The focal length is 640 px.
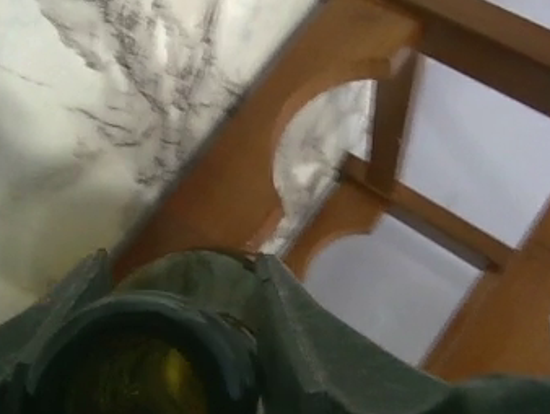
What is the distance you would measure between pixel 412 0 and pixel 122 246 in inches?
5.79

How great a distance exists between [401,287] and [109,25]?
36.9cm

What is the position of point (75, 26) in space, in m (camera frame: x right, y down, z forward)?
(-0.050, -0.045, 0.153)

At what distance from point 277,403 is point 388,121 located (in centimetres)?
27.9

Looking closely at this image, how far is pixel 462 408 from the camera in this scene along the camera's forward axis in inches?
1.37

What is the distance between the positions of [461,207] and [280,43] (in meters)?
0.303

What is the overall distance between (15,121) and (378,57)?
0.484 ft

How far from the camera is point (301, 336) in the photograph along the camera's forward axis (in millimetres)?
94

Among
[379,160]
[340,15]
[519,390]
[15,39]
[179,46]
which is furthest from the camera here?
[379,160]

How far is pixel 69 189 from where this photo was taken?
190 millimetres

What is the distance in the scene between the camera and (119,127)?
0.639 feet

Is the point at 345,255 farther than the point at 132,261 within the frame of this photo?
Yes

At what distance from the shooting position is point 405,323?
480 mm

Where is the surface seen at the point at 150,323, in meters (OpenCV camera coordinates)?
(-0.021, 0.019, 0.105)

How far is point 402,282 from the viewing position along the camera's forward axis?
0.491 meters

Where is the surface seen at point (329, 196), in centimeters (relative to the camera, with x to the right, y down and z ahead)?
(3.7, -0.8, 45.6)

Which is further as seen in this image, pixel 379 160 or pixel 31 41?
pixel 379 160

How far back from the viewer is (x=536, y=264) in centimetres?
21.8

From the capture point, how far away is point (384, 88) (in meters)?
0.324

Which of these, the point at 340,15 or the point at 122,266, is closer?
the point at 122,266

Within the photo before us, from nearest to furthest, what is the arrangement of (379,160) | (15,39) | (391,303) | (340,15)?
(15,39)
(340,15)
(379,160)
(391,303)

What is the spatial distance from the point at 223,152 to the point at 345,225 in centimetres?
21.6

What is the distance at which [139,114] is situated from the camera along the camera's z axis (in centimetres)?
20.0
